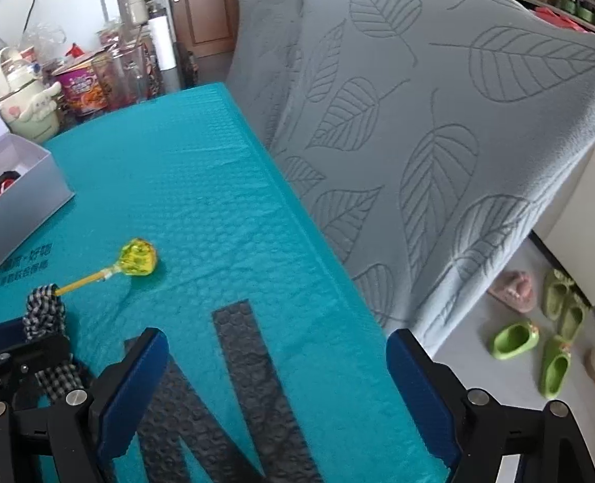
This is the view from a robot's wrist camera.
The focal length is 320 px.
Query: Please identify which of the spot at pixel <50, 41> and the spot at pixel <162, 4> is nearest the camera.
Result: the spot at pixel <50, 41>
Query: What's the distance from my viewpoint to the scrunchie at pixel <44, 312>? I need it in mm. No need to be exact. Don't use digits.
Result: one hundred fifty-two millimetres
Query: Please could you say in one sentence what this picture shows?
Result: A robot gripper is held over a teal surface with a yellow lollipop-like item and a black-and-white checked fabric item on it, beside a grey fabric-covered piece of furniture, with green and pink shoes on the floor.
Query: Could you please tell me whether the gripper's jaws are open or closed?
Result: Open
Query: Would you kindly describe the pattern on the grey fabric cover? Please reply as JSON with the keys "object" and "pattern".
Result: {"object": "grey fabric cover", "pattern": "leaves"}
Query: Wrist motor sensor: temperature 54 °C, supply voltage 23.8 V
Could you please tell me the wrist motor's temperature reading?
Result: 54 °C
